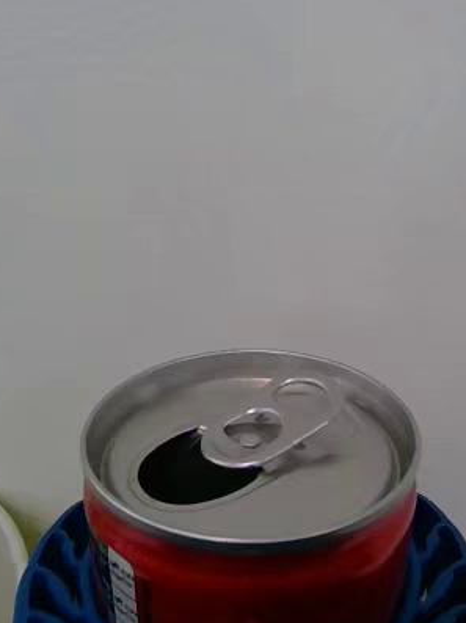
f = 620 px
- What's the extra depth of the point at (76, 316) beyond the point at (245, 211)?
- 3.8 cm
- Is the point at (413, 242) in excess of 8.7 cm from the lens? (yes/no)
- yes
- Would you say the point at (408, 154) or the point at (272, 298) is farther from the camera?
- the point at (272, 298)
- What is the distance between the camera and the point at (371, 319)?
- 19.9 cm
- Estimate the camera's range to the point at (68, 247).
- 22.3 cm
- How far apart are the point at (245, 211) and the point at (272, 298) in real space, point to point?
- 3.1 cm
